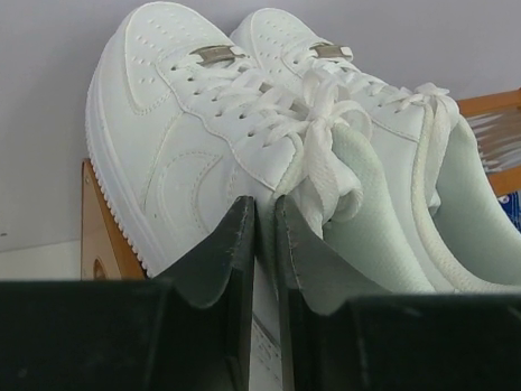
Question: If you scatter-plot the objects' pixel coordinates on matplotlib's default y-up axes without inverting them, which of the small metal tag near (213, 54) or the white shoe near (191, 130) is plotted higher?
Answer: the white shoe

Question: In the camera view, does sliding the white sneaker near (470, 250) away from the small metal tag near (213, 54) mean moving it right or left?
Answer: right

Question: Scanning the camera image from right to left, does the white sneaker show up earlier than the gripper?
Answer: yes

